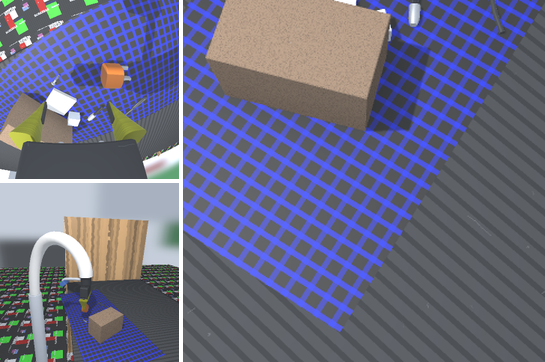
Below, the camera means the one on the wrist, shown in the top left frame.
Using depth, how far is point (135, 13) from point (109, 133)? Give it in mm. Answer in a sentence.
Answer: As the crow flies, point (135, 13) to point (109, 133) is 315 millimeters.
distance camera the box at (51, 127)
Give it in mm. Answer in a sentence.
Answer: Relative to the camera, the box at (51, 127) sits at a depth of 220 millimeters.
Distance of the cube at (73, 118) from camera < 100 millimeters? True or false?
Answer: False.
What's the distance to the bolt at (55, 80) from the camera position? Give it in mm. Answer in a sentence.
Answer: The bolt at (55, 80) sits 204 millimeters from the camera.
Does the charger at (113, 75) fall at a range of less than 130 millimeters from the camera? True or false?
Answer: False.
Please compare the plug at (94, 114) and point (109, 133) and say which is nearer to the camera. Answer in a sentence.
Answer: Between the plug at (94, 114) and point (109, 133), the lens is nearest to the plug at (94, 114).
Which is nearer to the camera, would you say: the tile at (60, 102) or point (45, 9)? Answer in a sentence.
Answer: Looking at the tile at (60, 102) and point (45, 9), what sits nearer the lens is the tile at (60, 102).
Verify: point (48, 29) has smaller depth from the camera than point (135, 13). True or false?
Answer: False.
